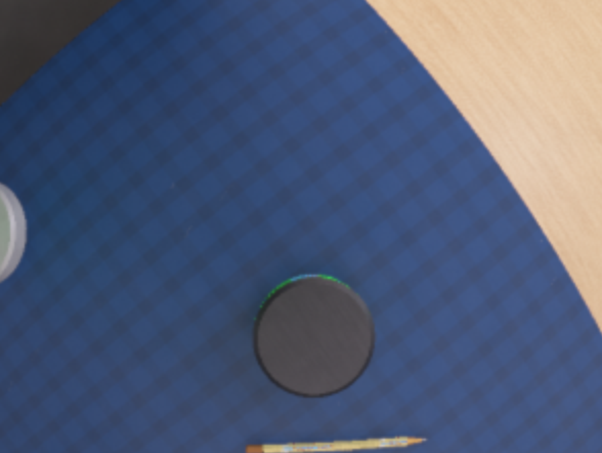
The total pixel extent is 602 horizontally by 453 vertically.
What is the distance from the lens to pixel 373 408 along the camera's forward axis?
0.361 m

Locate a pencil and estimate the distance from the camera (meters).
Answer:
(330, 445), 0.353 meters

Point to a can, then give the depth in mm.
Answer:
(314,337), 328 mm

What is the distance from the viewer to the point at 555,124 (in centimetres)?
115.3

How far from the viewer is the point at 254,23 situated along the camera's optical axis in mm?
372

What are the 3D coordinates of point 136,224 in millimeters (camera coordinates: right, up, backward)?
(-125, 3, -364)

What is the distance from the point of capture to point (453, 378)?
363 mm

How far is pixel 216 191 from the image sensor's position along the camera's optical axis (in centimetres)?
36.6

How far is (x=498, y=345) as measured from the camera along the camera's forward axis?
0.365 metres

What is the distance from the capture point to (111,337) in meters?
0.360

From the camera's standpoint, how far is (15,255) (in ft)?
1.149

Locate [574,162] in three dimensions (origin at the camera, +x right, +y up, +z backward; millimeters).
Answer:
(705, 181, -1150)
